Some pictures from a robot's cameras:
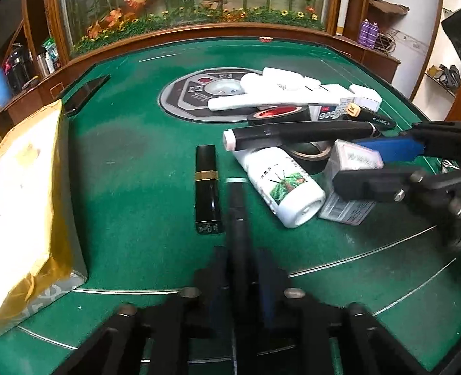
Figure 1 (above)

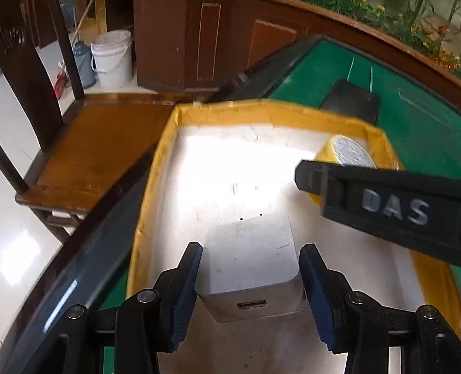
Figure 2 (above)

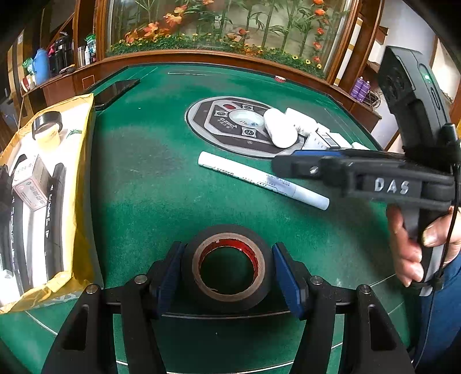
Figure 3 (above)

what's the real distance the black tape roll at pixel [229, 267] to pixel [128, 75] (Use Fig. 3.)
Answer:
0.576 metres
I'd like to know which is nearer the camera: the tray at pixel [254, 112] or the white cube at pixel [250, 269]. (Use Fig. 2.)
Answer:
the white cube
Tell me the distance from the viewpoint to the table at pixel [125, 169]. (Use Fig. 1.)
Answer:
0.178 metres
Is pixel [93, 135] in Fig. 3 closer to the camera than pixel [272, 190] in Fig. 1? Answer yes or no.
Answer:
no
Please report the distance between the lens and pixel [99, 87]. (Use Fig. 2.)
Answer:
1.547 metres
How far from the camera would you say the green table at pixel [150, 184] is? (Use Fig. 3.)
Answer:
0.155 metres
